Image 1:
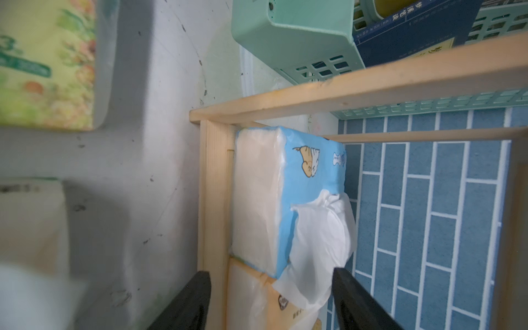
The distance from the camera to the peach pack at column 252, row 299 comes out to 139 millimeters.
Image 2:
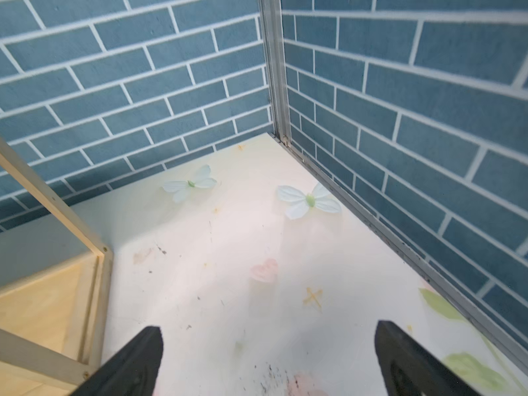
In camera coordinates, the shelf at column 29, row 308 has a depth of 278 millimeters.
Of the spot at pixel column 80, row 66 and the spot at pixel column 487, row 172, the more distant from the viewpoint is the spot at pixel column 80, row 66.
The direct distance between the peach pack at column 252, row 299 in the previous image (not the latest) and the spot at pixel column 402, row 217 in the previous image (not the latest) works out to 367 millimeters.
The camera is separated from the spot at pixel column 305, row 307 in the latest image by 248 millimeters.
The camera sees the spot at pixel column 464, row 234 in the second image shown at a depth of 252 millimeters.
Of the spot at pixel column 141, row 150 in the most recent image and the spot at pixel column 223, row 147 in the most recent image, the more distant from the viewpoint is the spot at pixel column 223, row 147 in the most recent image.
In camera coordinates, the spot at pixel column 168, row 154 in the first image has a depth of 138 millimeters.
